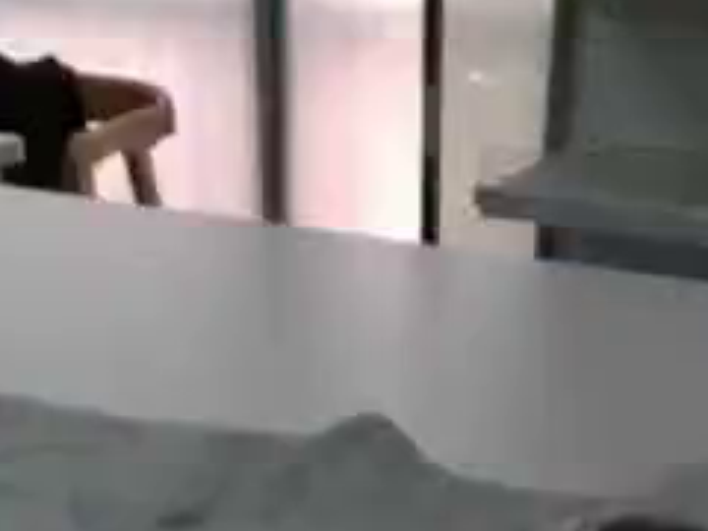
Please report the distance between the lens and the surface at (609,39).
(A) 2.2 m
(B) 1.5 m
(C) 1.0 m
B
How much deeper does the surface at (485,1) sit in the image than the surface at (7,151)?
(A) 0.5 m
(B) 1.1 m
A
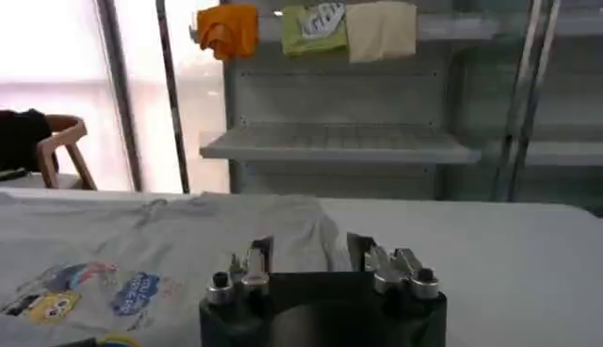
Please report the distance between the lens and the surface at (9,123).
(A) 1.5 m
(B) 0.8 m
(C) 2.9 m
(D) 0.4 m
A
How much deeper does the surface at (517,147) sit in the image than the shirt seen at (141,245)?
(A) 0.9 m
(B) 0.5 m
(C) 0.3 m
B
